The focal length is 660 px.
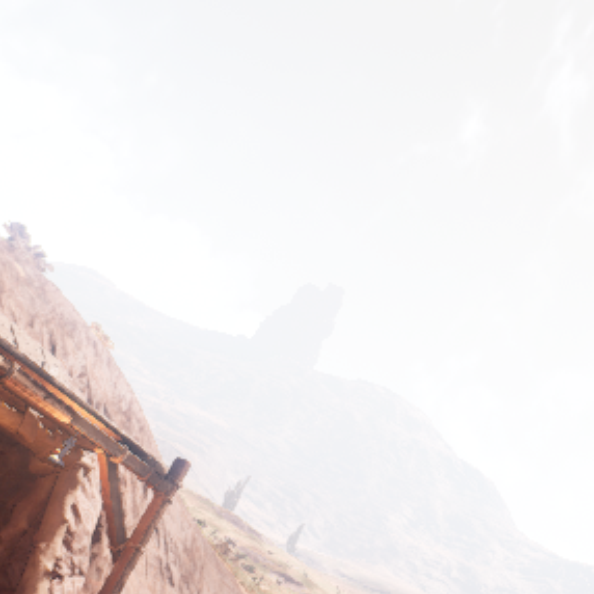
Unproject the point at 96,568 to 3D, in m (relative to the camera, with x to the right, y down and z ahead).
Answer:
(-3.65, 5.29, 13.30)

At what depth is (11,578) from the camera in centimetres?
1215

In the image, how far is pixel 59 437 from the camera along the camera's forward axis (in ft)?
41.9

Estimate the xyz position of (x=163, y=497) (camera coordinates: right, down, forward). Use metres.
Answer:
(-2.11, 3.46, 11.58)

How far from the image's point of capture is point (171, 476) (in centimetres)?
1175

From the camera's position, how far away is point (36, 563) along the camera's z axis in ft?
38.5

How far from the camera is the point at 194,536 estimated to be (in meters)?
16.6

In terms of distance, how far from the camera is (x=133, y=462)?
11.1 meters

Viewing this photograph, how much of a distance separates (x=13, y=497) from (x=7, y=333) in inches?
120

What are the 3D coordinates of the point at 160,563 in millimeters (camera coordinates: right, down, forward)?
(-2798, 5932, 14882)

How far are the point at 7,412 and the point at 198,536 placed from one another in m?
6.94

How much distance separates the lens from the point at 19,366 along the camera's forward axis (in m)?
9.71

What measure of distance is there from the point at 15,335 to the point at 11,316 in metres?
1.07

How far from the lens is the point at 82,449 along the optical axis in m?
13.1

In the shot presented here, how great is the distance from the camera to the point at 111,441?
35.4ft

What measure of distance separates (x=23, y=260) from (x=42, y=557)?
7.24 meters
